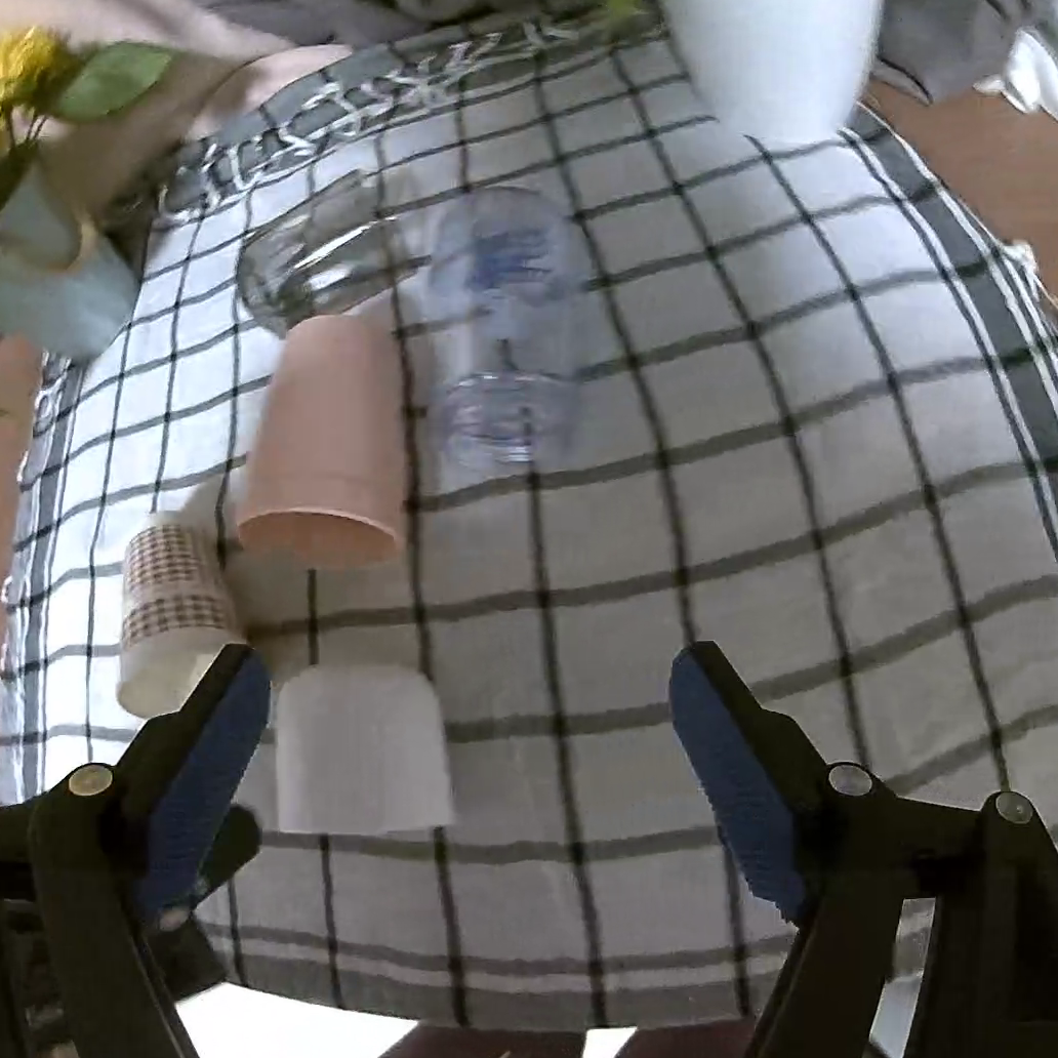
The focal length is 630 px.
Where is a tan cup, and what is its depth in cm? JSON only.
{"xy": [325, 479], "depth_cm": 24.8}
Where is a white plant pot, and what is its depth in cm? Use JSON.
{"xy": [769, 7], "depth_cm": 21.9}
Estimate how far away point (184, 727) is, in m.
0.085
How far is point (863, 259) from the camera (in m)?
0.263
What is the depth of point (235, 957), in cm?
24.3
